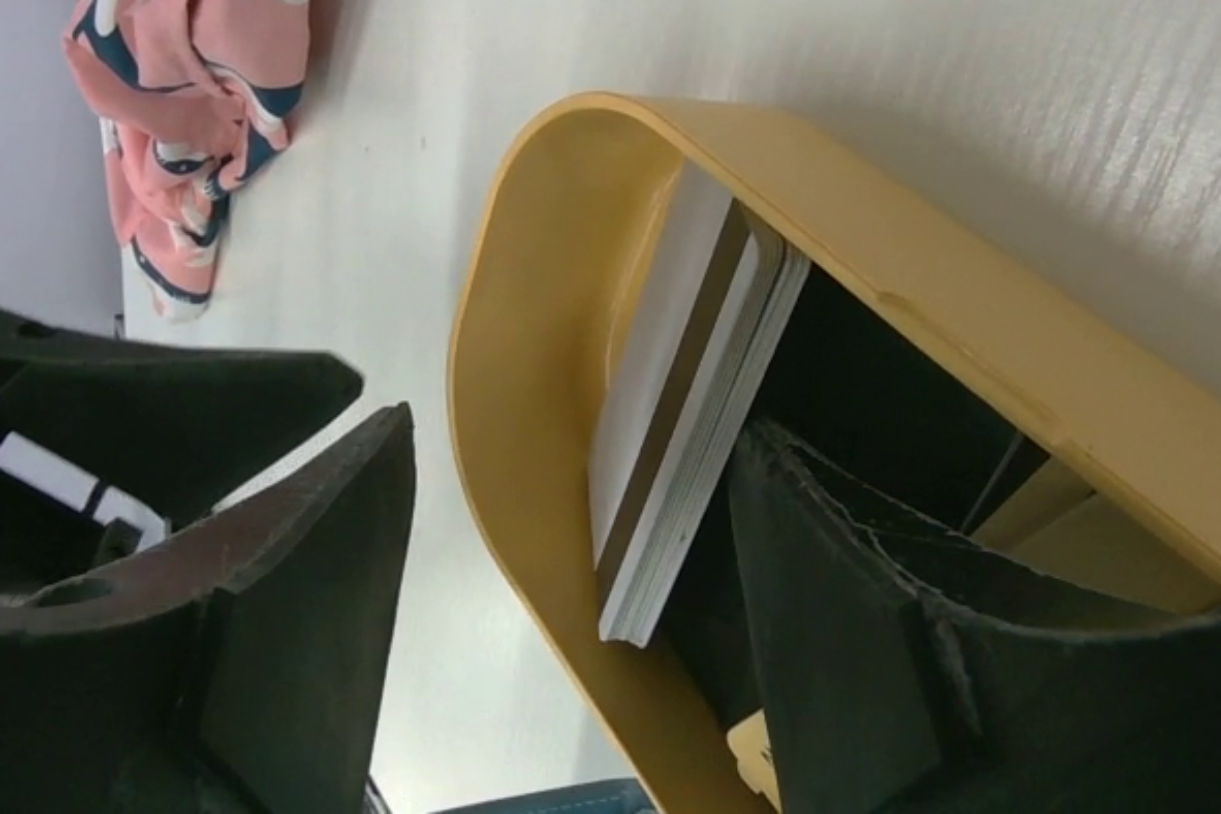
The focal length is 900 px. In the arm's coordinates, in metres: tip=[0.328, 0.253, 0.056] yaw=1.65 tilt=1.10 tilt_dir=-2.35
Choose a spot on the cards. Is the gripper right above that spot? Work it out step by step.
Cards: at (705, 422)
Going straight down, the gripper lands at: (638, 408)
Error right in the image ≈ 0.017 m
Error up in the image ≈ 0.002 m
Image right, in the arm's axes = (cos(yaw), sin(yaw)) = (cos(1.65), sin(1.65)) = (-0.079, 0.997)
Image up, in the arm's axes = (-sin(yaw), cos(yaw)) = (-0.997, -0.079)
Move = error right * image right + error up * image up = 0.017 * (-0.079, 0.997) + 0.002 * (-0.997, -0.079) = (-0.003, 0.017) m
Goal = tip + move = (0.328, 0.253) + (-0.003, 0.017) = (0.325, 0.270) m
Distance to move = sqrt((-0.003)^2 + 0.017^2) = 0.017 m
Lined up (within 0.02 m)? 0.017 < 0.02, so yes
